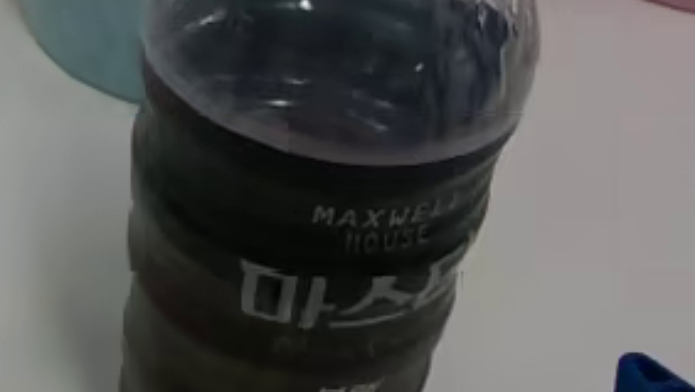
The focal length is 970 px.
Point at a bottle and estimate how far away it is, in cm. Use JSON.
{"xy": [331, 77], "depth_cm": 14.2}
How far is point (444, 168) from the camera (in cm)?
15.1
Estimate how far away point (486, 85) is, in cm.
14.8
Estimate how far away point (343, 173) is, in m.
0.147
